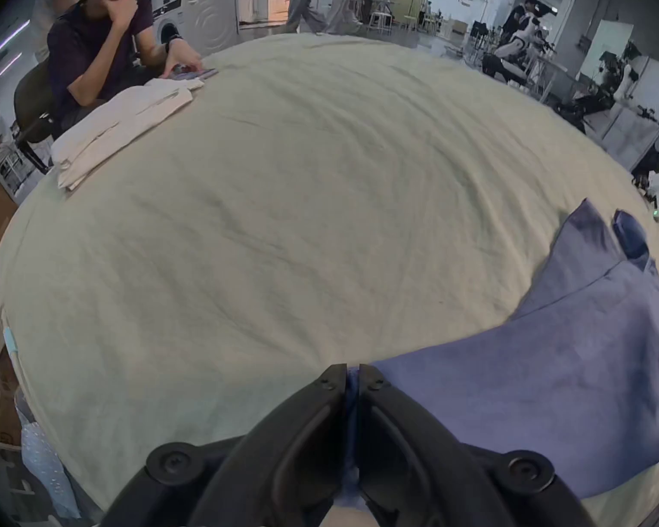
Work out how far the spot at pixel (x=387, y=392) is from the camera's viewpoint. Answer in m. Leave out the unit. 0.081
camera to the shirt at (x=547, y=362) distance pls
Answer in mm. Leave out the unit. 122
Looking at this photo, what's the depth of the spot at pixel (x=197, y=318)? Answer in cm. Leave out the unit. 14.0
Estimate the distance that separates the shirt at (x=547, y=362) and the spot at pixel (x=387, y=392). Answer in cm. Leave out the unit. 14.8
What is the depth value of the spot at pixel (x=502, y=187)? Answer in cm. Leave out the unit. 21.2
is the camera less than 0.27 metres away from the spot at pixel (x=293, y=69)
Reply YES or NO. NO
